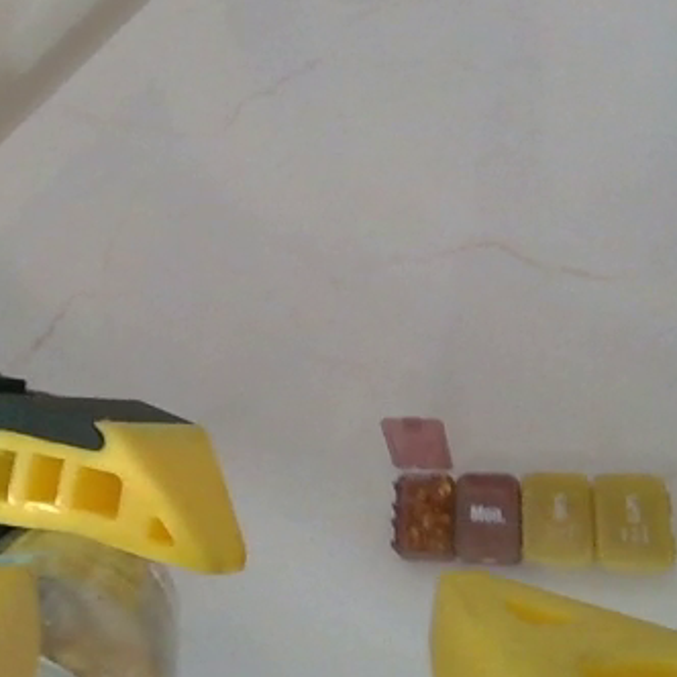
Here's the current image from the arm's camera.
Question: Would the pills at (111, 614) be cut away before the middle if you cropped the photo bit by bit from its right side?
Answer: No

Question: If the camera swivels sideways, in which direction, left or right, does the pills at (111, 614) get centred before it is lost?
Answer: Left

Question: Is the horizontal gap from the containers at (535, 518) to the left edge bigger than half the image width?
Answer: Yes

